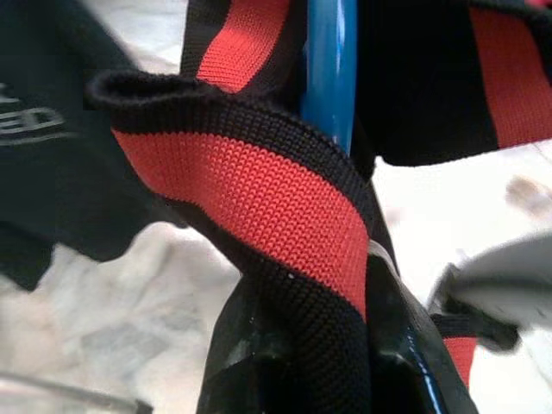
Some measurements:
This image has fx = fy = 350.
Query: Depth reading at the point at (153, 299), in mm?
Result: 844 millimeters.
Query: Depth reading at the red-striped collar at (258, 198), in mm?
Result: 53 millimeters.
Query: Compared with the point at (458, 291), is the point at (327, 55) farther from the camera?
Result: No.
